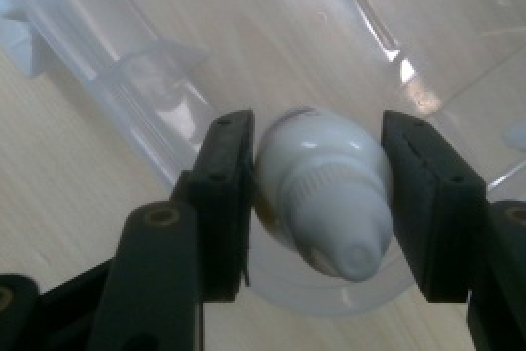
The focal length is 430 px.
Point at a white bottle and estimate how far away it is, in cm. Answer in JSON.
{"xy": [321, 200], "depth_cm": 7.6}
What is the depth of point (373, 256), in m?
0.070
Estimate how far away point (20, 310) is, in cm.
5.3
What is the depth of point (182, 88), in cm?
22.1
